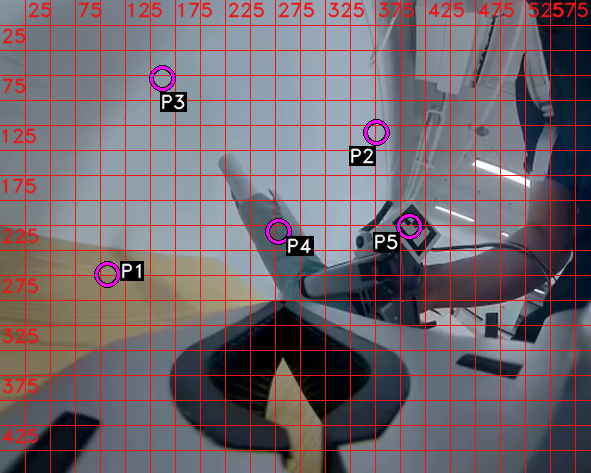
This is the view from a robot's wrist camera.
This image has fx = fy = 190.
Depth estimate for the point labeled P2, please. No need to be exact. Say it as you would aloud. One thousand five hundred sixteen millimetres.
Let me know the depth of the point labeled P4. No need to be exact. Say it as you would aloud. Two hundred nineteen millimetres.
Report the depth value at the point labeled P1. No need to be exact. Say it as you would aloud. Two hundred forty-eight millimetres.
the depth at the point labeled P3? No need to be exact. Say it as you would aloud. Two hundred forty millimetres.
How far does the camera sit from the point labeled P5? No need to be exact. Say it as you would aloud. Two hundred twenty-seven millimetres.
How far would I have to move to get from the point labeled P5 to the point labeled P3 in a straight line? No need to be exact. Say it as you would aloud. Four hundred seventy-seven millimetres.
